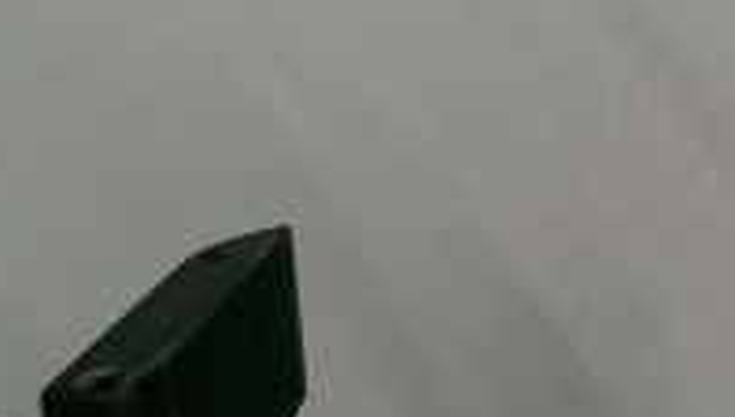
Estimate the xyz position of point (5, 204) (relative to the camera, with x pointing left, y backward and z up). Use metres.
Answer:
(0.076, -0.191, 0.001)

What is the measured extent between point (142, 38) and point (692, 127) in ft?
0.402

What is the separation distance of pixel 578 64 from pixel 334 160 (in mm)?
57

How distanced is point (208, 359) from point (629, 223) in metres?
0.108

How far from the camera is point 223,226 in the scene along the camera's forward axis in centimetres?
18.0

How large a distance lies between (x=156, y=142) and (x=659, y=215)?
110 mm

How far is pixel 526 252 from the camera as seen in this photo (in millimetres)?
166

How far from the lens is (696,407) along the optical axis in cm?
15.4

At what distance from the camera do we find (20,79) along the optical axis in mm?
195

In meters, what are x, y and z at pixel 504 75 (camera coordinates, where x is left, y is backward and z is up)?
(-0.030, -0.173, 0.029)

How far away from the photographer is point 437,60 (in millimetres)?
177

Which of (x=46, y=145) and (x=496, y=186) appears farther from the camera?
(x=46, y=145)

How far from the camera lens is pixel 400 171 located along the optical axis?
0.174m

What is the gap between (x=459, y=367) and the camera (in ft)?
0.542

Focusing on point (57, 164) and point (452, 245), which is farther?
point (57, 164)

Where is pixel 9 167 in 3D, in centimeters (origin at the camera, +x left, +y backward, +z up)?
(7.6, -19.2, 0.9)

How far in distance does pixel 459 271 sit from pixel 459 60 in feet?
0.151

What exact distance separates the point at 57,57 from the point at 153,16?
0.075ft

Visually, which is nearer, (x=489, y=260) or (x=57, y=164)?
(x=489, y=260)

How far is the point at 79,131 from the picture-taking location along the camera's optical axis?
0.625ft

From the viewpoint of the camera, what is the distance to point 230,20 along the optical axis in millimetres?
188
